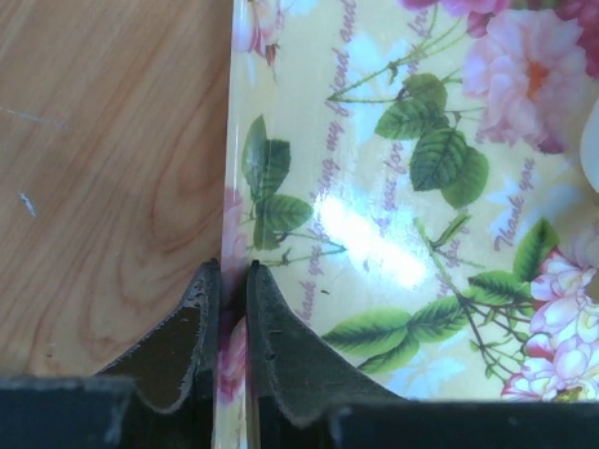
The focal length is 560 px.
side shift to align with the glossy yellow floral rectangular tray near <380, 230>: 3.9 centimetres right
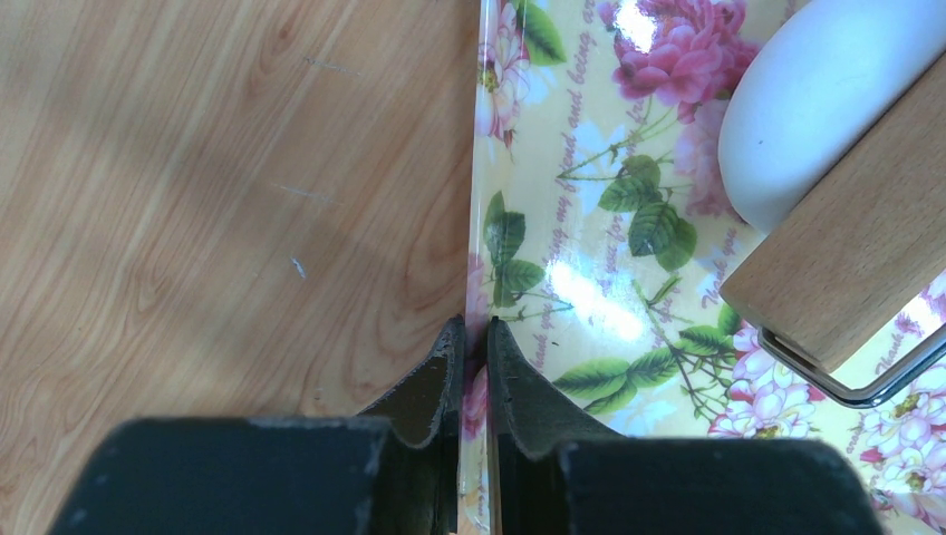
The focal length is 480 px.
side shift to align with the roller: 7.9 centimetres right
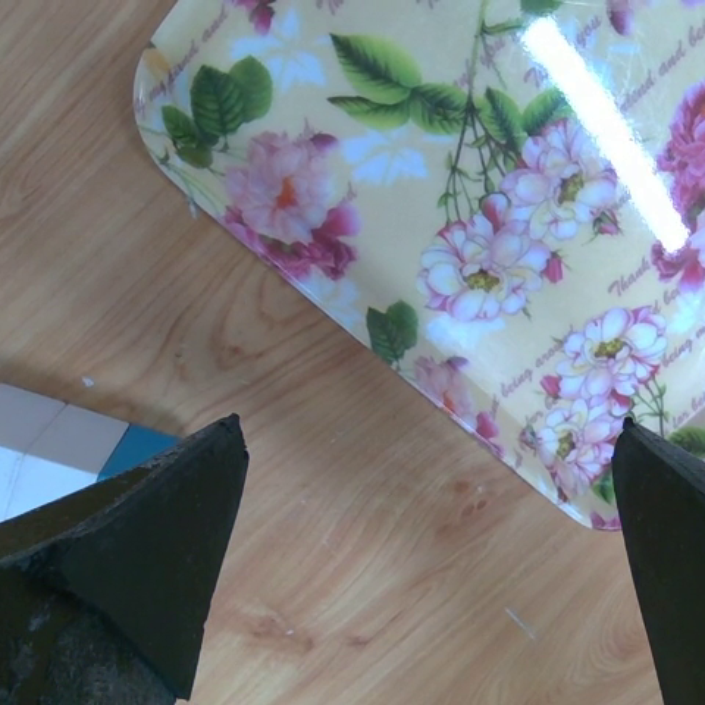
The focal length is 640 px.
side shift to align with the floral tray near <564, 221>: 4.1 centimetres right
